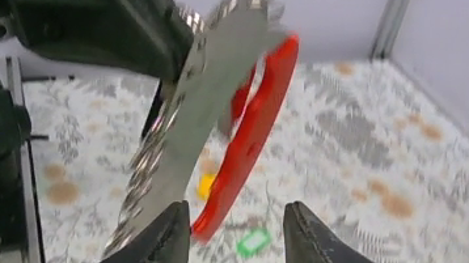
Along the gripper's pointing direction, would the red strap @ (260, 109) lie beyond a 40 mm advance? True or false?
True
